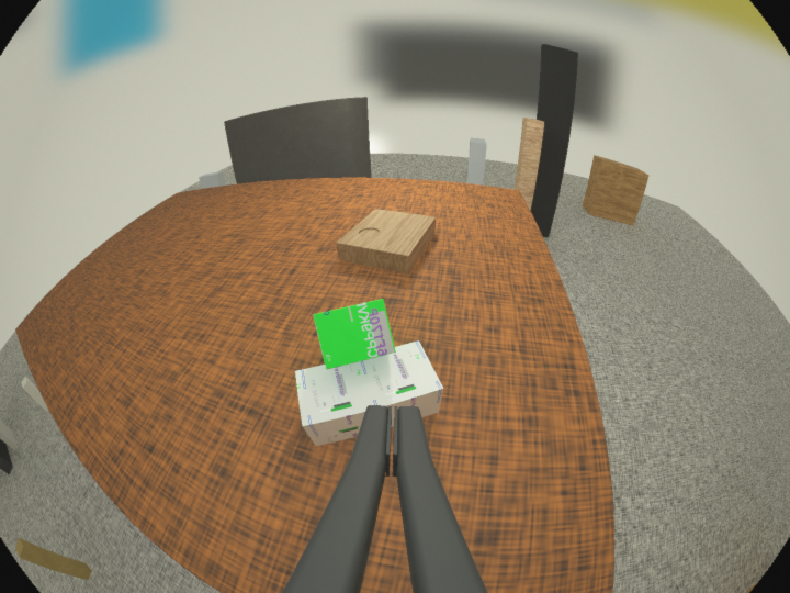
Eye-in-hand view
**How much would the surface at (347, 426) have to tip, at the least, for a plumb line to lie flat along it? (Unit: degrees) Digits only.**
0

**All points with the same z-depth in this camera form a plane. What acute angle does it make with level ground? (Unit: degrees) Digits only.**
50

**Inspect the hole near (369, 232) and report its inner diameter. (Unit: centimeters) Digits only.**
3.8

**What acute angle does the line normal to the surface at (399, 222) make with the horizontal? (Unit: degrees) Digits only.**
90

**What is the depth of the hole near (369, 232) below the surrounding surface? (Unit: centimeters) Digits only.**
0.3

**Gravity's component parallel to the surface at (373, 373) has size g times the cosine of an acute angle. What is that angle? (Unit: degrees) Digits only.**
90

